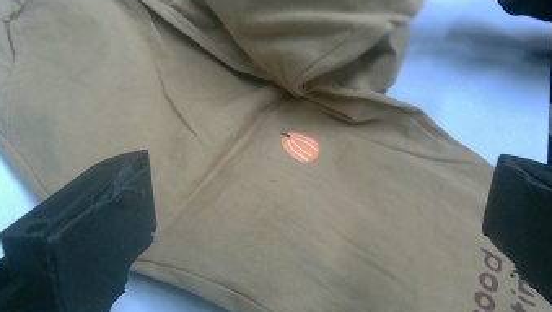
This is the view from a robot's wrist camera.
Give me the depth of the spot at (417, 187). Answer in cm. About 20.5 cm
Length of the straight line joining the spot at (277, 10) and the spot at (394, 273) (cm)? About 16.0 cm
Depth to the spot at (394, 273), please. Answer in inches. About 6.5 in
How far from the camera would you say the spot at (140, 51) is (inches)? About 9.9 in
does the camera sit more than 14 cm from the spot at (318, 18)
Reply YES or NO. YES
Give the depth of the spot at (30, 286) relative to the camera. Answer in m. About 0.057 m
